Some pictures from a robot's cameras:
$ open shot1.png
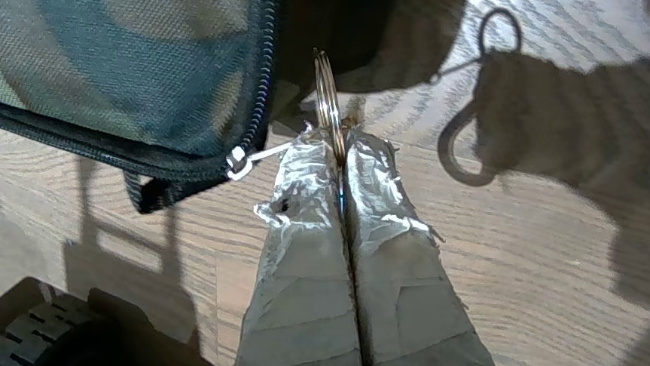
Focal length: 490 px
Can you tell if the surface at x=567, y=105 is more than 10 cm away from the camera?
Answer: Yes.
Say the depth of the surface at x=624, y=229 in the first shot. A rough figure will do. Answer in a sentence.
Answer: The photo places the surface at x=624, y=229 in the first shot at a depth of 27 cm.
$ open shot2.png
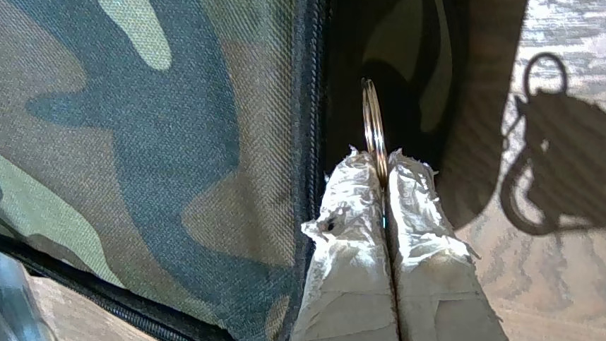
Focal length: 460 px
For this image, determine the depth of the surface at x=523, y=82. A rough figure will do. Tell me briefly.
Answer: The surface at x=523, y=82 sits 24 cm from the camera.
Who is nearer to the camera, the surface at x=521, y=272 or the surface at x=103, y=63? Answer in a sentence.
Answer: For the surface at x=521, y=272 versus the surface at x=103, y=63, closer to the camera is the surface at x=103, y=63.
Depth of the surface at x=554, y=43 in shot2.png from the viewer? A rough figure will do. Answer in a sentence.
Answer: Measured from the camera, the surface at x=554, y=43 in shot2.png is 23 cm away.
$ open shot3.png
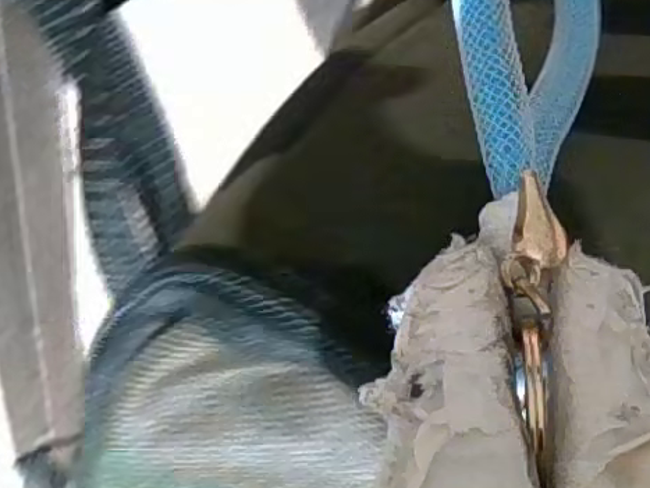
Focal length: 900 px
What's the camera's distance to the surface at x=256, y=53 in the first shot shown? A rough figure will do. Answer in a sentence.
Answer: Looking through the camera, the surface at x=256, y=53 in the first shot shown is about 13 cm away.
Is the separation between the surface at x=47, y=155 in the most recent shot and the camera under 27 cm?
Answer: No.
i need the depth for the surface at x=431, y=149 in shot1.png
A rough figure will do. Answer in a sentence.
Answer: The distance from the camera to the surface at x=431, y=149 in shot1.png is 29 cm.
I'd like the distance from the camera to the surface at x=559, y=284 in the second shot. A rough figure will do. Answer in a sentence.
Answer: The distance between the lens and the surface at x=559, y=284 in the second shot is 26 cm.
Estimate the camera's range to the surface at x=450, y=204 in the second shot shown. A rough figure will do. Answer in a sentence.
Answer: The estimated depth of the surface at x=450, y=204 in the second shot shown from the camera is 28 cm.
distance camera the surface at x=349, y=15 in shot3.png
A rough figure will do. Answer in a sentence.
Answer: The distance from the camera to the surface at x=349, y=15 in shot3.png is 29 cm.
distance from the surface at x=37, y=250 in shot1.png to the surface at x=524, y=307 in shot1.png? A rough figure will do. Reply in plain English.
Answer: Straight-line distance, the surface at x=37, y=250 in shot1.png to the surface at x=524, y=307 in shot1.png: 48 cm.
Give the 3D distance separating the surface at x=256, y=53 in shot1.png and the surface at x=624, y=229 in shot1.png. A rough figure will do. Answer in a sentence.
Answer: Between the surface at x=256, y=53 in shot1.png and the surface at x=624, y=229 in shot1.png, the distance is 23 cm.
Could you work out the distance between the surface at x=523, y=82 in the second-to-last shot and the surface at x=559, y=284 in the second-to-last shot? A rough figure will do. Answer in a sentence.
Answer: The surface at x=523, y=82 in the second-to-last shot and the surface at x=559, y=284 in the second-to-last shot are 12 cm apart.
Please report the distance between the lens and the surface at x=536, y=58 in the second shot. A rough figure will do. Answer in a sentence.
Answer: The distance from the camera to the surface at x=536, y=58 in the second shot comes out to 23 cm.
